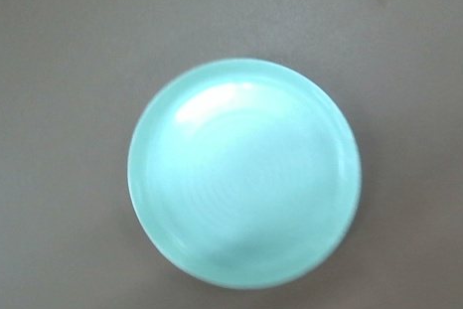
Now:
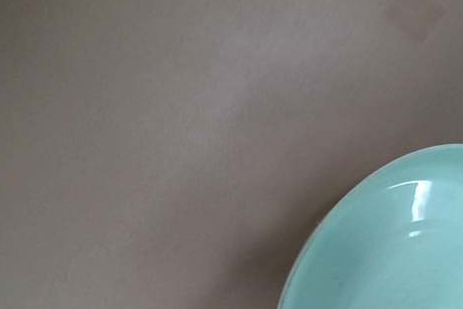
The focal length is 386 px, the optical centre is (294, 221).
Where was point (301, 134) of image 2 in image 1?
[262, 34]
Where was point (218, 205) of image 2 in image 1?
[176, 64]
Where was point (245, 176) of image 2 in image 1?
[206, 49]
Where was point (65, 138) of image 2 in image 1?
out of view
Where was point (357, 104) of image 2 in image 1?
[312, 29]
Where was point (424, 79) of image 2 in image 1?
[367, 31]
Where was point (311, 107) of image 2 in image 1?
[277, 16]
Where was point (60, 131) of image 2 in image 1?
out of view
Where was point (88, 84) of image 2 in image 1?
out of view
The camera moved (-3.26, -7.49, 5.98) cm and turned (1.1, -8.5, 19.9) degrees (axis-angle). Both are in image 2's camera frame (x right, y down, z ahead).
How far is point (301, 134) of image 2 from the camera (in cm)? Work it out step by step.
Same point in image 1: (262, 34)
Lens distortion: small
Corrected for the turn = (262, 34) rotated by (-1.1, 8.5, -19.9) degrees = (259, 57)
Parallax in y = 57 - 134 = -77 px
Pixels from centre = 57 - 221 = -164 px
Depth = (focal length · move down - pixels from centre · move ahead) / parallax = (386 · (-7.49) - (-164) · 5.98) / (-77) = (-2891.14 - (-980.72)) / (-77) = -1910.42 / (-77) = 24.8 cm
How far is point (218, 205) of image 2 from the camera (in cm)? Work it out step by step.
Same point in image 1: (176, 64)
Lens distortion: small
Corrected for the turn = (176, 64) rotated by (-1.1, 8.5, -19.9) degrees = (194, 116)
Parallax in y = 116 - 205 = -89 px
Pixels from centre = 116 - 221 = -105 px
Depth = (focal length · move down - pixels from centre · move ahead) / parallax = (386 · (-7.49) - (-105) · 5.98) / (-89) = (-2891.14 - (-627.9)) / (-89) = -2263.24 / (-89) = 25.4 cm
